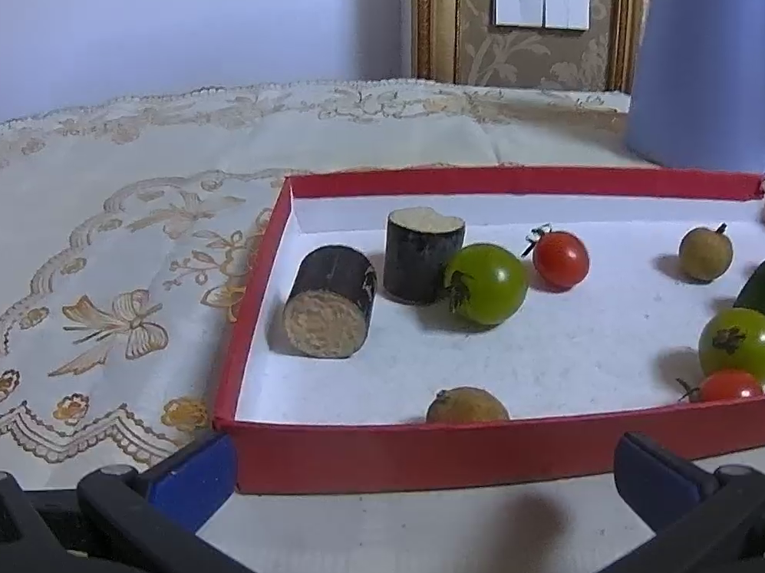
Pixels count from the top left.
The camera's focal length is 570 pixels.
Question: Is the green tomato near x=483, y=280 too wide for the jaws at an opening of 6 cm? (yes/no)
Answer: No

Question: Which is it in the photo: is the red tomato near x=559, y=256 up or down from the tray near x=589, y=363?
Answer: Up

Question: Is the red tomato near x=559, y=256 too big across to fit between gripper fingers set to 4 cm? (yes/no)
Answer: No

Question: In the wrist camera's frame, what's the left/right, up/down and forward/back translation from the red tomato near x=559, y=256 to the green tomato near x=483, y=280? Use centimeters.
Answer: Left: 4.0 cm, down: 1.2 cm and back: 3.3 cm

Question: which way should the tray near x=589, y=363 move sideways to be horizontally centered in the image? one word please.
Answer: Left

